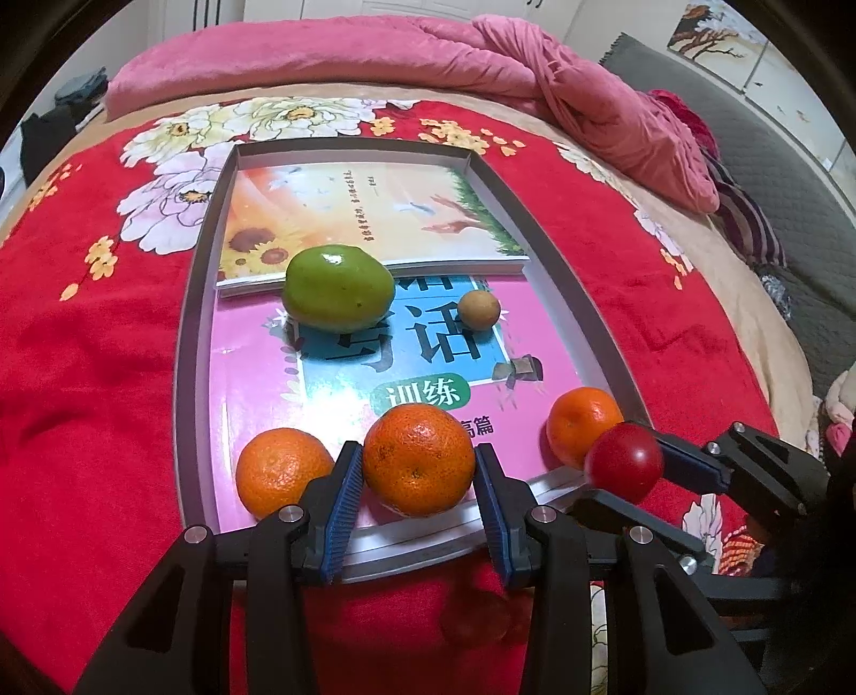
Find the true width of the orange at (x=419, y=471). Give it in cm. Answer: 3.8 cm.
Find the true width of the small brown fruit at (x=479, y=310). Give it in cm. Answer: 2.5 cm.
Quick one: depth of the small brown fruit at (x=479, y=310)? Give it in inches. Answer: 6.9 in.
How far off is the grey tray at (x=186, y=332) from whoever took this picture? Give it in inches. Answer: 4.7 in.
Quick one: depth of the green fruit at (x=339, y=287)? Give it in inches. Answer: 5.5 in.
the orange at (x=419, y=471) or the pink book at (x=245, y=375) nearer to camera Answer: The orange.
